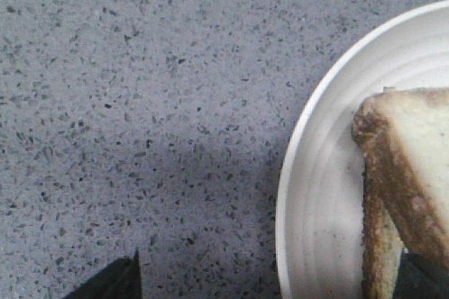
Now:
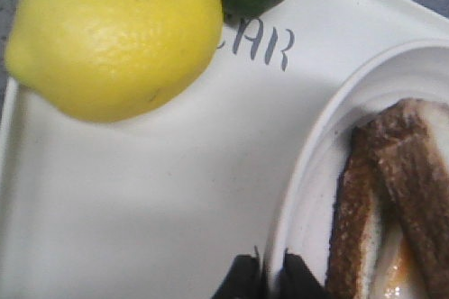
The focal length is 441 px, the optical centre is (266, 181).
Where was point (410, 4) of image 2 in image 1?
out of view
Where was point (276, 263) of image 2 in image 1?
moved
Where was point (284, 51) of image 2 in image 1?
out of view
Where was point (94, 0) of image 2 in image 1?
out of view
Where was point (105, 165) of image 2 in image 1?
out of view
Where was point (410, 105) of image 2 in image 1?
moved
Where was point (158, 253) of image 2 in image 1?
out of view
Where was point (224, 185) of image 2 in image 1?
out of view
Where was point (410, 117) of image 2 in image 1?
moved
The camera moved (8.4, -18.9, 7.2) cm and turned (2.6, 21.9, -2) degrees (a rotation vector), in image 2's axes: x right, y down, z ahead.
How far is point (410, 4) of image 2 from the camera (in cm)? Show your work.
In image 1: out of view, so can't triangulate
Estimated depth ≈ 33.8 cm
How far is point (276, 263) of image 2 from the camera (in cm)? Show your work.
In image 1: it moved, so can't triangulate
Estimated depth ≈ 10.9 cm
